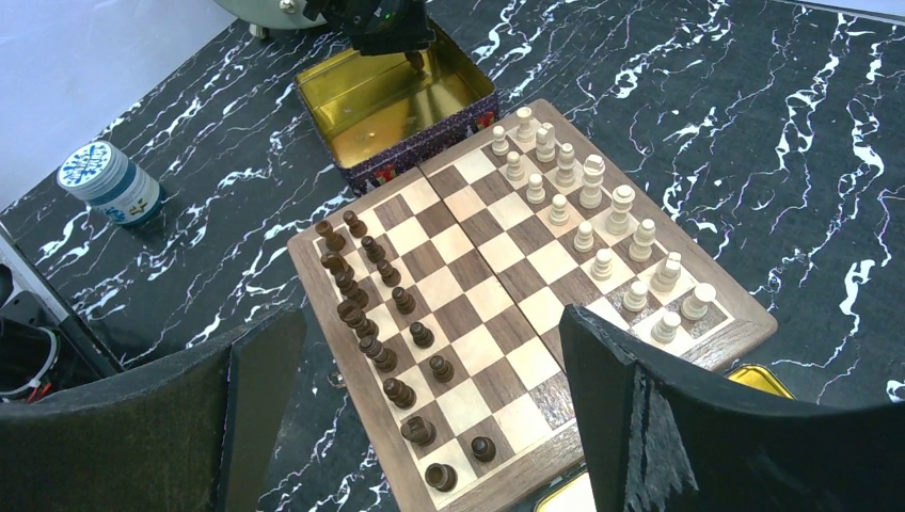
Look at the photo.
How about the small white-and-blue jar at x=98, y=176, does it exceed 8 centimetres across?

no

Please estimate how far the small white-and-blue jar at x=98, y=176 lies from the gold tray at x=375, y=100. A rough figure will do. Don't use digits.

twenty-nine centimetres

